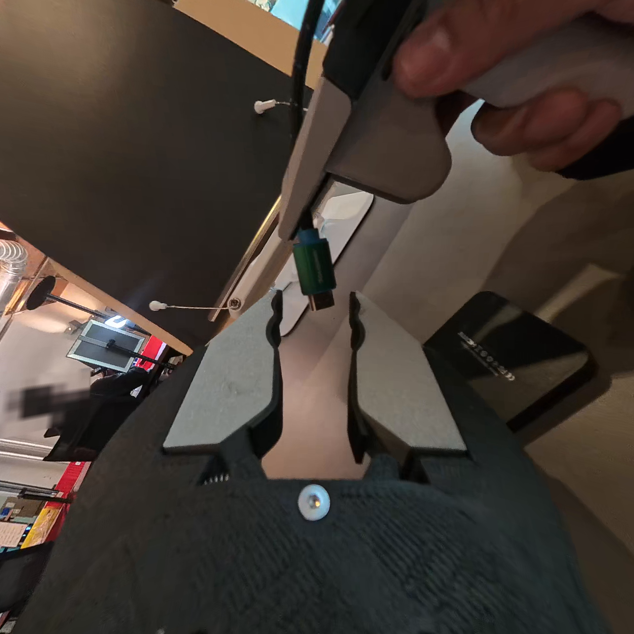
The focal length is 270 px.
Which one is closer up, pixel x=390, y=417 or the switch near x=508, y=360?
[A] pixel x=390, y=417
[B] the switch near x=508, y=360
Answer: A
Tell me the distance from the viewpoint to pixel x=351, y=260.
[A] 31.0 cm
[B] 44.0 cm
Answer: A
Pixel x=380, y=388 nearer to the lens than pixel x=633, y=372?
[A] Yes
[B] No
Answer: A
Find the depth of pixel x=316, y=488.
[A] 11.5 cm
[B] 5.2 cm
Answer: B
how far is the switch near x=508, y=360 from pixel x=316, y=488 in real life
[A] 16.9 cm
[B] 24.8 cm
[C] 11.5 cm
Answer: C
